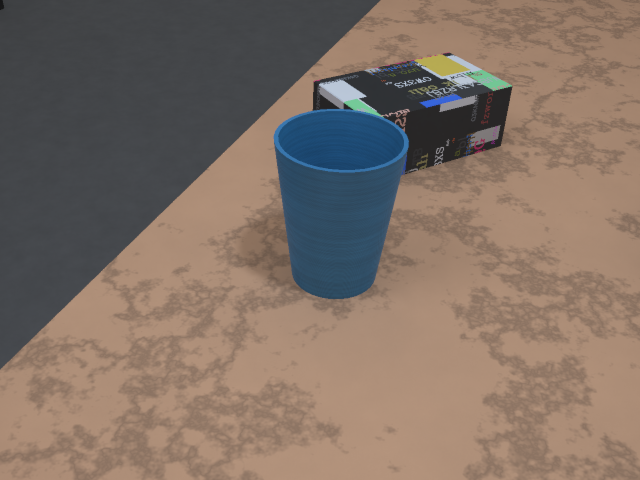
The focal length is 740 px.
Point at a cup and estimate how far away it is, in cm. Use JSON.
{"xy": [338, 201], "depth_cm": 46.9}
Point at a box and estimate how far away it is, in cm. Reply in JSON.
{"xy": [426, 105], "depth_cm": 64.8}
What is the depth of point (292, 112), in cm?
77.4
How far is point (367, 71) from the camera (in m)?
0.706
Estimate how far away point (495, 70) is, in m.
0.885
